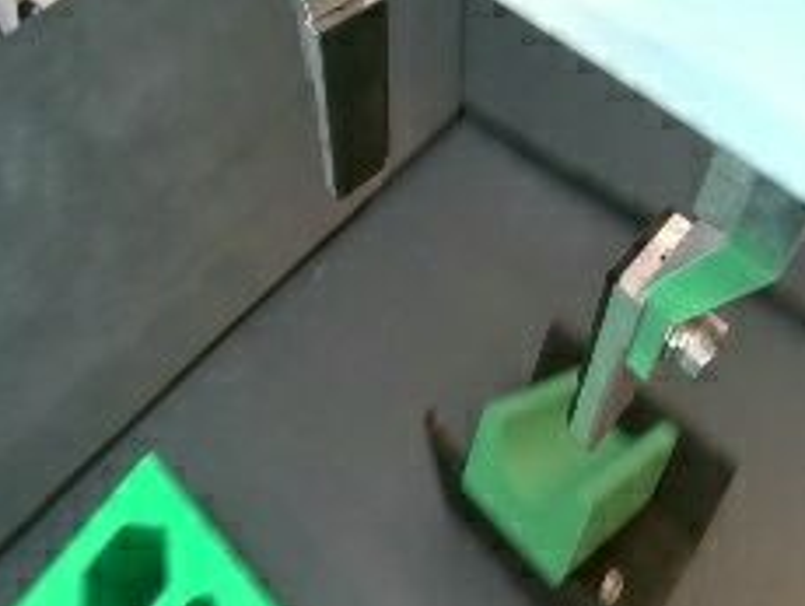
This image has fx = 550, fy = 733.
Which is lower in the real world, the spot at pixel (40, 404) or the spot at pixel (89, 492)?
The spot at pixel (89, 492)
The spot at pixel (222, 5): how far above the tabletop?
12.4 centimeters
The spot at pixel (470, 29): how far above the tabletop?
4.4 centimeters
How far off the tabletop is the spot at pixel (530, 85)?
3.3 centimeters
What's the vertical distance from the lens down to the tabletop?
30.2 centimeters
